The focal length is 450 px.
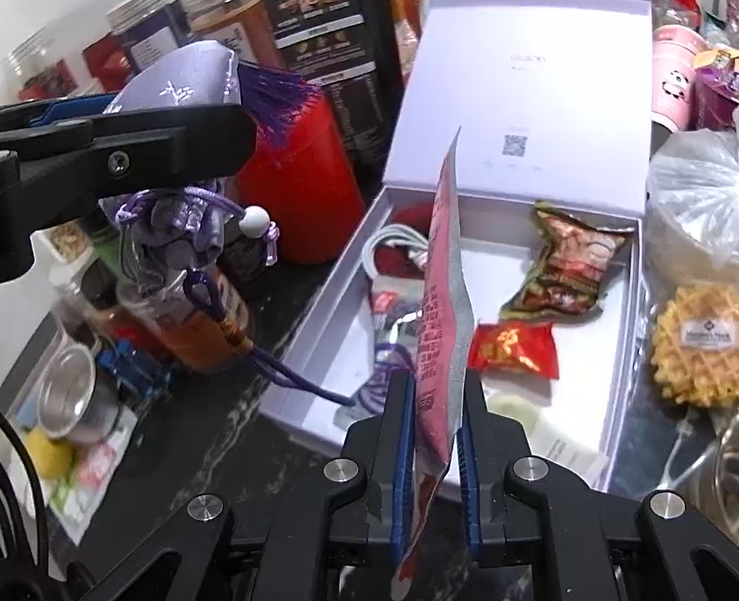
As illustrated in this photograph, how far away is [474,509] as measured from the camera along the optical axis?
0.239 ft

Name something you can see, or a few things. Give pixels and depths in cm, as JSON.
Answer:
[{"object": "red sachet", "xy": [517, 349], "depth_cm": 28.4}, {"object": "dark marble table", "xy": [242, 465], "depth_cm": 33.2}, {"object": "waffle pack", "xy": [727, 342], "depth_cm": 22.1}, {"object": "open lilac gift box", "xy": [618, 414], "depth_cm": 22.8}]

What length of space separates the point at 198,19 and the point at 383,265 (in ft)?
0.785

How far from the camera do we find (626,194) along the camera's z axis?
0.951ft

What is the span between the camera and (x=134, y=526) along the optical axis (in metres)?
0.321

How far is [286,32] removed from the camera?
355 millimetres

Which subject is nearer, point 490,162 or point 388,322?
point 388,322

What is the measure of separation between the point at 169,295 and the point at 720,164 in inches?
16.75

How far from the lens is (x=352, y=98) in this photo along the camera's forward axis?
1.307 ft

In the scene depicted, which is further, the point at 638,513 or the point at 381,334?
the point at 381,334

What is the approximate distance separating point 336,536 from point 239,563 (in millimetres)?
20

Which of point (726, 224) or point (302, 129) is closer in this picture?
point (726, 224)

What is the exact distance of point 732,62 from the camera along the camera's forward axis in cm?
30.4

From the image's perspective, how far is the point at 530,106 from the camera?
0.329 m

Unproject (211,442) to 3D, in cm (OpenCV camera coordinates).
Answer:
(-13.7, 12.1, 35.1)

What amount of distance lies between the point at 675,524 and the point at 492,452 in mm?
38

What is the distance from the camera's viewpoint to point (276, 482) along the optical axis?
12.45 inches

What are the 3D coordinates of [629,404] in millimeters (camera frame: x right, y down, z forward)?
(178, 77, 268)
